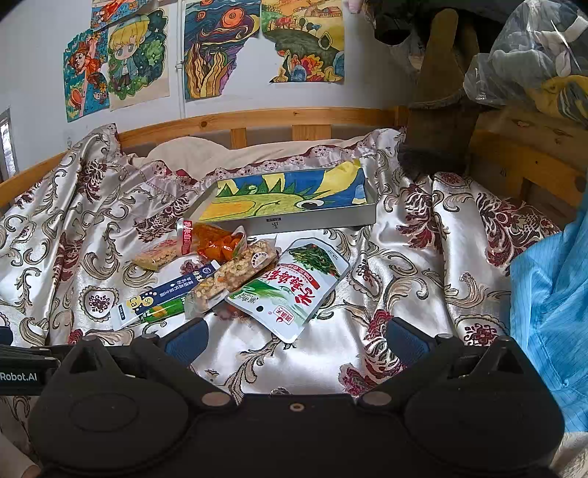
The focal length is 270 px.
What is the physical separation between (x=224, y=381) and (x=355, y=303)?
16.4 centimetres

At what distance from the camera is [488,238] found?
0.324 m

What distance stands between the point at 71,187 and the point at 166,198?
266 mm

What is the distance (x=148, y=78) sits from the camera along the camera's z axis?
695 millimetres

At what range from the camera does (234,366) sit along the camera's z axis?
0.814 ft

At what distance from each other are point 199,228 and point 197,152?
1.559 feet

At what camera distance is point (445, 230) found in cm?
33.2

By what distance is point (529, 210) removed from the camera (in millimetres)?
281

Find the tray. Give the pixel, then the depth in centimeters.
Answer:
(312, 223), 43.8 centimeters

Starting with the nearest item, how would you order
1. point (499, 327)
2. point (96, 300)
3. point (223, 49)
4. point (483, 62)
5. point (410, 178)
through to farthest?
point (499, 327) → point (483, 62) → point (96, 300) → point (410, 178) → point (223, 49)

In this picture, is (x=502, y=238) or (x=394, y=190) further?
(x=394, y=190)

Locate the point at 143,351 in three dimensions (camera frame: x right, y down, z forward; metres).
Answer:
(-0.046, 0.029, 0.069)

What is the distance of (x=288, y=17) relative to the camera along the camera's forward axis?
627mm

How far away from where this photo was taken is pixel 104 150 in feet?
2.039

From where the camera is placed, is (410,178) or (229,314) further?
(410,178)

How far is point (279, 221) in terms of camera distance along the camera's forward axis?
1.436 feet

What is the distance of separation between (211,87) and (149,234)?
0.552m

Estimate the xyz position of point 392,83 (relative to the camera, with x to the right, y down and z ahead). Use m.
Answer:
(0.314, -0.562, 0.743)
